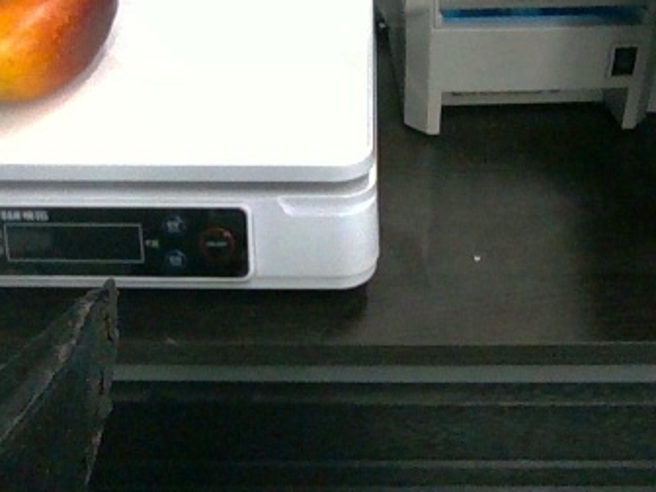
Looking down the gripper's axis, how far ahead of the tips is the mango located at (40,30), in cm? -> 29.6 cm.
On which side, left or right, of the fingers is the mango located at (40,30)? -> Left.
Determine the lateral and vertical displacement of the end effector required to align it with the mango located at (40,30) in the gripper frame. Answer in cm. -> Left: 17.5 cm / down: 8.6 cm.
